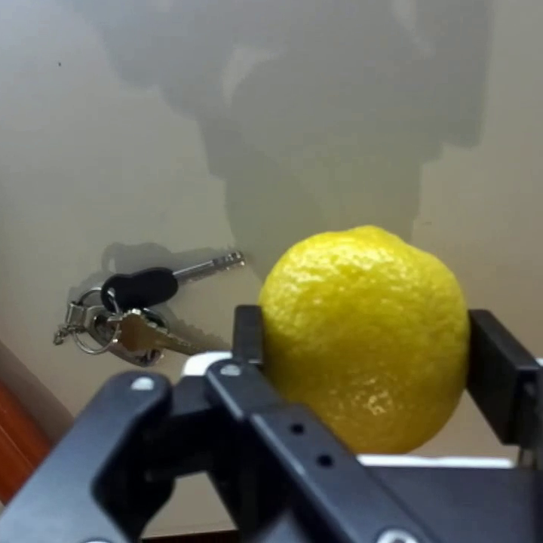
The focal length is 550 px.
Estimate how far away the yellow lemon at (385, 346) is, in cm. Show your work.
Physical span ≈ 6.4 cm
Edge pixels: (279, 261), (457, 404)
Span in the image = √((457 − 279)² + (404 − 261)²) = 228 px
Distance from the camera = focal length × physical span ÷ span in the image = 550 × 6.4 ÷ 228 = 15.4 cm
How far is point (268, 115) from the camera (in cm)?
21.4
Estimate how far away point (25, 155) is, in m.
0.237
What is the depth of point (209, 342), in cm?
23.5
